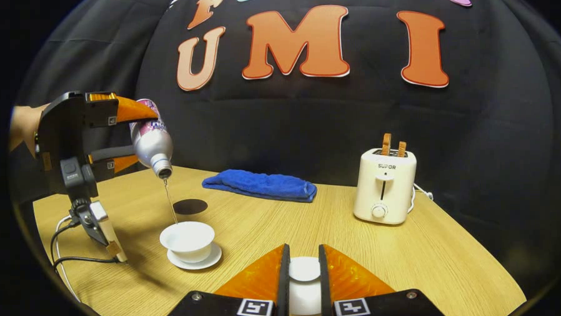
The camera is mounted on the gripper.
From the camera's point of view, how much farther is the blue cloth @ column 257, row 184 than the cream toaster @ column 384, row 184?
24.3cm
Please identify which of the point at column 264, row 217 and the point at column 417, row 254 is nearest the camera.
the point at column 417, row 254
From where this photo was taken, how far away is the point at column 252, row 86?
65.0cm
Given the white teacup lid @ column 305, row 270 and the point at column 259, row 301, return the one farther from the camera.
the white teacup lid @ column 305, row 270
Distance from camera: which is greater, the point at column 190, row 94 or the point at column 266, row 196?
the point at column 190, row 94
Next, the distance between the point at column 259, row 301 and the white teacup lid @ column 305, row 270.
5.1cm
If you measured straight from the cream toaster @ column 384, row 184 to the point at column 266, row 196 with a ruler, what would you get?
33.3cm
